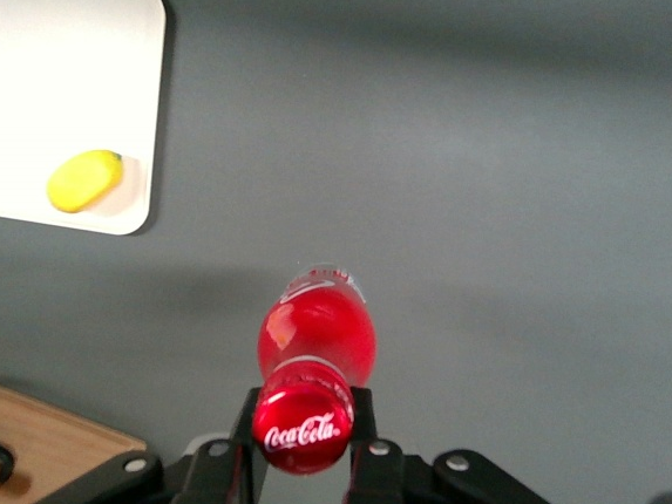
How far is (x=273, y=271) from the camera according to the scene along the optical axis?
530 mm

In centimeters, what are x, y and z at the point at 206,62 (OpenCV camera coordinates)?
(-13.8, -20.3, 48.4)

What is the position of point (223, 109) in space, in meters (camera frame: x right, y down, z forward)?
(-0.123, -0.156, 0.493)

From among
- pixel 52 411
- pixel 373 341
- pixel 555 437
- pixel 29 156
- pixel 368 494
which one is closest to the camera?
pixel 368 494

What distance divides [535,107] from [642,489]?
0.538 m

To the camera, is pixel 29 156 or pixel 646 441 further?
pixel 646 441

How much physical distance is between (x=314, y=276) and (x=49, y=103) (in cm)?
43.0

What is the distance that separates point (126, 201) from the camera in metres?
0.505

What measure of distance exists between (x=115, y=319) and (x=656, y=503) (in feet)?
2.494

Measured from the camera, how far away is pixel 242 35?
480mm

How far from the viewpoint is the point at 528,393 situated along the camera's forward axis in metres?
0.577

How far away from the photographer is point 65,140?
0.491m

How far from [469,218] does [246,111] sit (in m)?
0.280

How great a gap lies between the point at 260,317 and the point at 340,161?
0.676 ft

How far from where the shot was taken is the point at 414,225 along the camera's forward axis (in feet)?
1.733

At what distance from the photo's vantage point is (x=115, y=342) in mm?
538

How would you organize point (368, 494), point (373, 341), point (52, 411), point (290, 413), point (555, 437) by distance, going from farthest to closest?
1. point (555, 437)
2. point (52, 411)
3. point (373, 341)
4. point (290, 413)
5. point (368, 494)

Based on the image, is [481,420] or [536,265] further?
[481,420]

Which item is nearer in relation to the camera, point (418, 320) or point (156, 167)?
point (156, 167)

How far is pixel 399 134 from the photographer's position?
1.665ft

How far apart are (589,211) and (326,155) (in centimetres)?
31.8

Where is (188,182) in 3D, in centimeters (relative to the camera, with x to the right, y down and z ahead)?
(-16.6, -7.8, 50.6)

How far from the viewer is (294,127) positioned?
19.72 inches
